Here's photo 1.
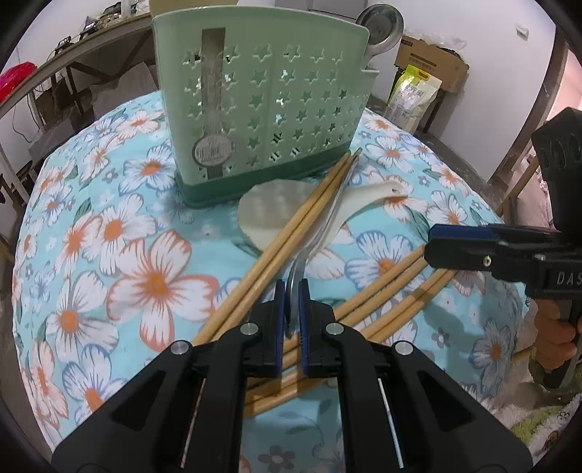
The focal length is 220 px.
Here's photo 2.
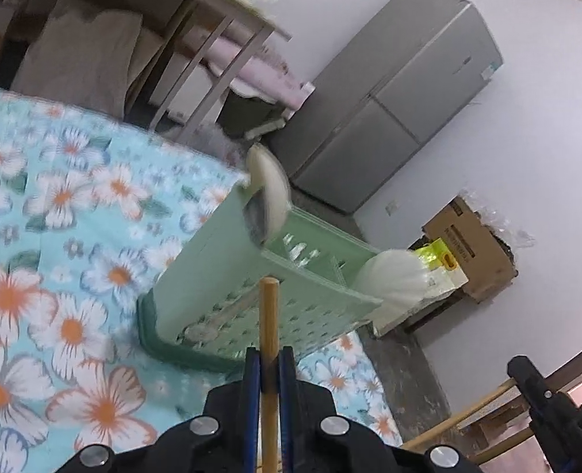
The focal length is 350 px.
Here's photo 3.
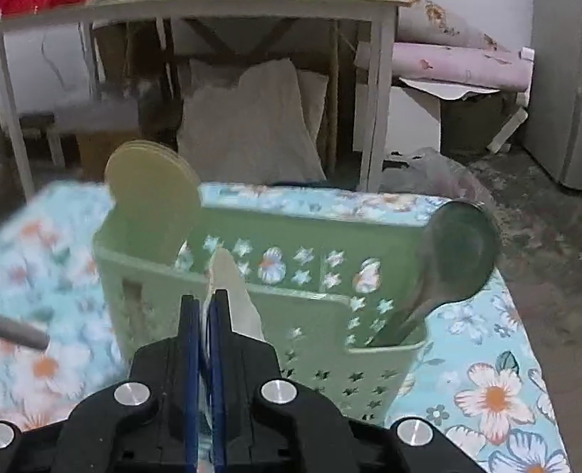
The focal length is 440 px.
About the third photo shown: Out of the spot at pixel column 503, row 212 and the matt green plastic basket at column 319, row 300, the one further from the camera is the spot at pixel column 503, row 212.
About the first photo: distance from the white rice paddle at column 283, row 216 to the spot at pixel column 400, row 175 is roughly 15cm
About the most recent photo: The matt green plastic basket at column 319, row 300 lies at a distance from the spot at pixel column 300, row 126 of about 143cm.
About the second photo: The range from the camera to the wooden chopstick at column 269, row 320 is 11cm.
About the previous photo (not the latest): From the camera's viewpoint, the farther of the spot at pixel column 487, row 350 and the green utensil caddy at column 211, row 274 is the spot at pixel column 487, row 350.
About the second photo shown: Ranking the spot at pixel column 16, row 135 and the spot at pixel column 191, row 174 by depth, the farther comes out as the spot at pixel column 191, row 174.
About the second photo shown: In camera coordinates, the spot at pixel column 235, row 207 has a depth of 21cm.
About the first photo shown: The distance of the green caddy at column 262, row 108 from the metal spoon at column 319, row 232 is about 9cm.
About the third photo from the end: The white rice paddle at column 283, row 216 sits 16cm from the camera.
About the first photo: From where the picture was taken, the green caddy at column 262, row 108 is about 12cm away.
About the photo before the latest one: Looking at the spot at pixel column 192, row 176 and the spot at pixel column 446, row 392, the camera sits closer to the spot at pixel column 192, row 176.
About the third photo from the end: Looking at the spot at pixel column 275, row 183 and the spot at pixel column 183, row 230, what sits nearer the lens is the spot at pixel column 183, row 230.
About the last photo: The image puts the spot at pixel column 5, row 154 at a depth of 134cm.
